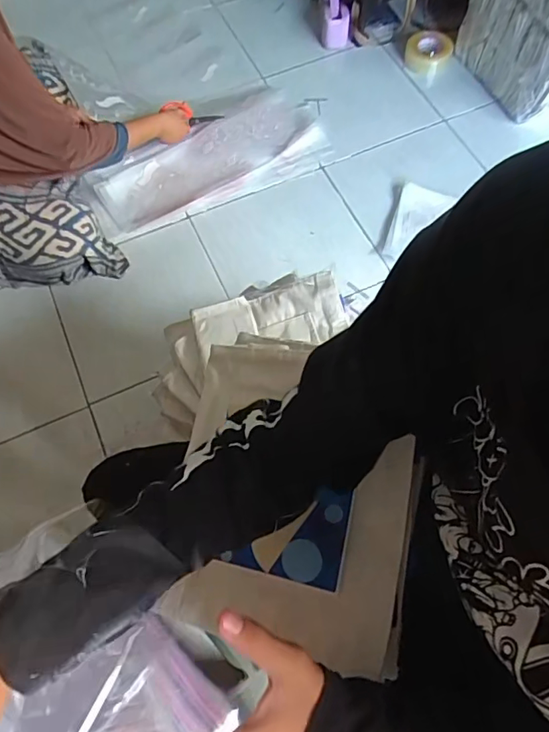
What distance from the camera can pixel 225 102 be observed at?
142.3cm

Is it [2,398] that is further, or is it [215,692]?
[2,398]

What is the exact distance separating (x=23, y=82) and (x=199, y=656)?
1129 mm

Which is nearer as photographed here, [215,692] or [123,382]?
[215,692]

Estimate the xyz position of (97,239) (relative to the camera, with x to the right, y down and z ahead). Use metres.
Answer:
(-0.429, -0.307, 1.255)

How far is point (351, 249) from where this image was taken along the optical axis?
131.3 cm

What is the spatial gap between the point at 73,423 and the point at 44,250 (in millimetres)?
393

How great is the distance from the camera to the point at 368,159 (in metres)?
1.43

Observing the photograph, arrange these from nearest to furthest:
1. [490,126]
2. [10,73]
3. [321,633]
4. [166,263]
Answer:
[321,633], [10,73], [166,263], [490,126]

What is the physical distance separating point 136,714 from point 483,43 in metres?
1.65

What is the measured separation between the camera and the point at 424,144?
145.1 centimetres

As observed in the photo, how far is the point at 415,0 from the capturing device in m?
1.42

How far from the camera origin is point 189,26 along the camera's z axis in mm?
1536

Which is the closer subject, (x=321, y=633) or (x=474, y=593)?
(x=474, y=593)

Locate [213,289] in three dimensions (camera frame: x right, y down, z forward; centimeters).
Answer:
(-15.6, -19.7, 133.1)

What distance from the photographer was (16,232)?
3.733 ft

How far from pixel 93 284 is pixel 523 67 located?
1.22 m

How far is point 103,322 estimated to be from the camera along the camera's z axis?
1.35 meters

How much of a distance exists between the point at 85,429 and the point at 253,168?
0.80m

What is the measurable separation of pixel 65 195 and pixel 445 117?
3.444ft

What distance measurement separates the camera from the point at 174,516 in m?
0.37

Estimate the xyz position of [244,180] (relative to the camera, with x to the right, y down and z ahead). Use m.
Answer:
(-0.078, -0.493, 1.374)

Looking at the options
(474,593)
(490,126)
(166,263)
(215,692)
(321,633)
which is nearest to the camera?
(474,593)
